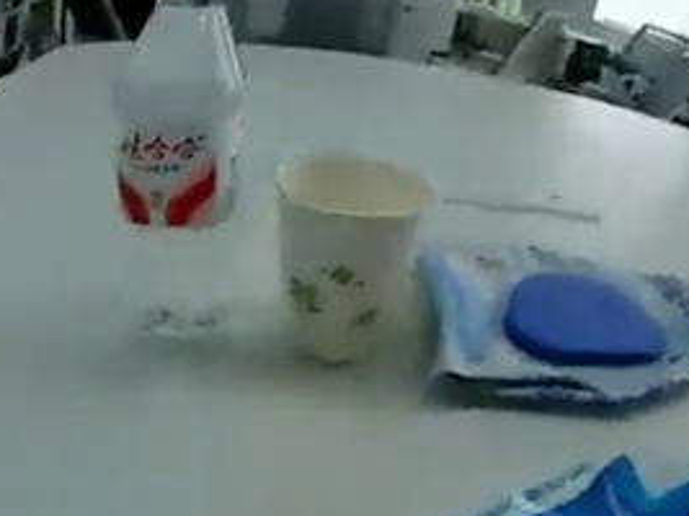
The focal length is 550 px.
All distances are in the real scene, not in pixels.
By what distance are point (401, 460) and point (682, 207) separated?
0.381m

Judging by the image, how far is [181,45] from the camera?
0.211 meters

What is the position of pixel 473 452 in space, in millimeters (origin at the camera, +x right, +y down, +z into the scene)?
(50, 79, 209)

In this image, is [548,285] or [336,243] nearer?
[336,243]

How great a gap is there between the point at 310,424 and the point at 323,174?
0.383 ft

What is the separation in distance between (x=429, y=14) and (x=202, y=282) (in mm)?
2908

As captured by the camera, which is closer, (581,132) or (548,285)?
(548,285)

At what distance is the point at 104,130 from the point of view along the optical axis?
1.608ft

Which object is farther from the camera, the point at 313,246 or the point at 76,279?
the point at 76,279

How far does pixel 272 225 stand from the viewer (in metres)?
0.351

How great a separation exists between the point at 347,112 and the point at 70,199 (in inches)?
11.19

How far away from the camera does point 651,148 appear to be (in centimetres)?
56.9

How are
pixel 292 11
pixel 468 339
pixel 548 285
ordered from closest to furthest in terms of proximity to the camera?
pixel 468 339
pixel 548 285
pixel 292 11

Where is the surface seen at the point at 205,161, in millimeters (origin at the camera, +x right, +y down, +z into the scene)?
(-62, -42, 232)

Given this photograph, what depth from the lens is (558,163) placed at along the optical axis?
0.478 m

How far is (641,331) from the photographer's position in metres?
0.267

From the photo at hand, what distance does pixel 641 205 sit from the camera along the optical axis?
16.60 inches

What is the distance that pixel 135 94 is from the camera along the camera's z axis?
21.8cm

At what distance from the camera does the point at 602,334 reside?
0.262 m

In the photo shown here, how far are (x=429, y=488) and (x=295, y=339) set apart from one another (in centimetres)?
10.2

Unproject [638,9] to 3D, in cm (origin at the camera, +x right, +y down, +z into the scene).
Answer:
(196.0, -187.1, 323.6)

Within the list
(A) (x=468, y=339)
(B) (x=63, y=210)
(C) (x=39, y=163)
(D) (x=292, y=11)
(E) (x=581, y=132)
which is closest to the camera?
(A) (x=468, y=339)

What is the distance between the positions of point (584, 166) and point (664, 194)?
0.082 m
